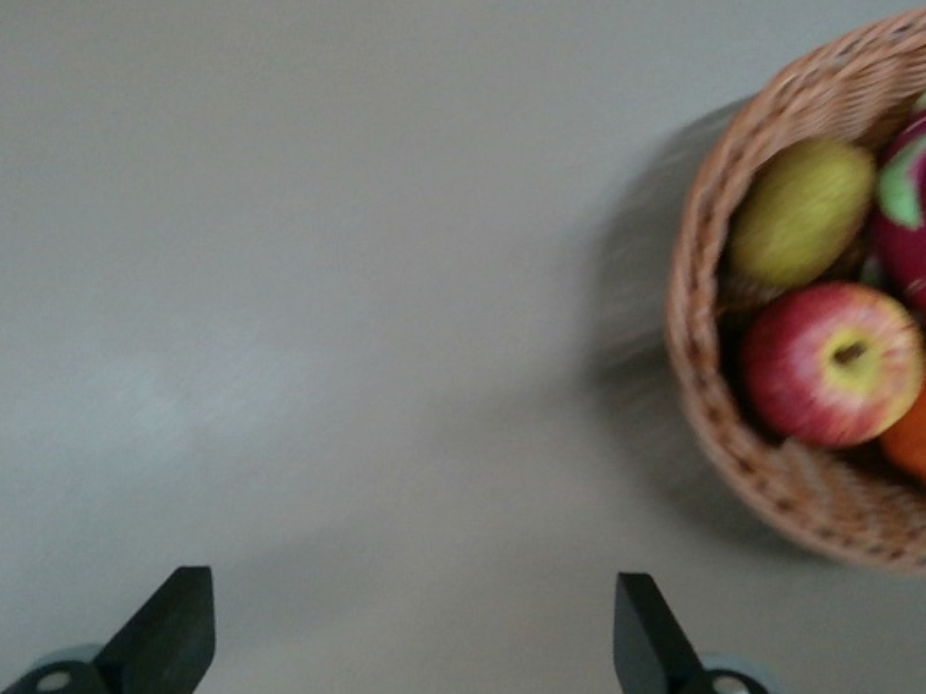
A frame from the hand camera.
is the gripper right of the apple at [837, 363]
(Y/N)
N

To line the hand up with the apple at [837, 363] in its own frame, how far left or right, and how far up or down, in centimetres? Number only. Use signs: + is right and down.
17, -5

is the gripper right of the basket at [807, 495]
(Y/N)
N

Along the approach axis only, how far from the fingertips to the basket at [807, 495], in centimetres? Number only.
13

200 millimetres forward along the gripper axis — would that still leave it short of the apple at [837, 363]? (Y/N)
N

